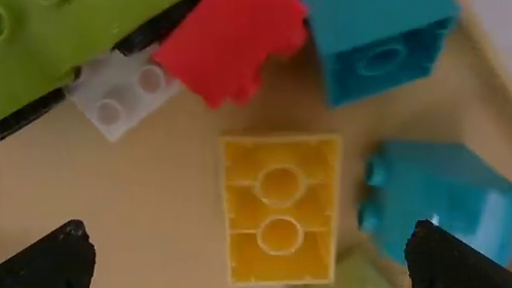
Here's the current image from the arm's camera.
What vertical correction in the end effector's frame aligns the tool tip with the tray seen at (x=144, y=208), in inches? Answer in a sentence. The gripper's vertical error to the tray seen at (x=144, y=208), expressed in its own frame, is 0.9 in down.
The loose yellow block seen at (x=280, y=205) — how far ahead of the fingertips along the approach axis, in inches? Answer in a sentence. For the fingertips to be even with the loose yellow block seen at (x=280, y=205), the arm must advance 0.7 in.
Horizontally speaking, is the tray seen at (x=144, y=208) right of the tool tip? Nope.
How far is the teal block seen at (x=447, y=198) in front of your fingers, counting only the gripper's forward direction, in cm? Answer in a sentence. Along where the gripper points, the separation between its tips and the teal block seen at (x=447, y=198) is 1.6 cm.
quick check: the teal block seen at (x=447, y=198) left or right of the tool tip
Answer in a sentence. Horizontally, the teal block seen at (x=447, y=198) is offset from the gripper to the right.
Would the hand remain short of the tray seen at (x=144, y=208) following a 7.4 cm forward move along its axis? Nope.
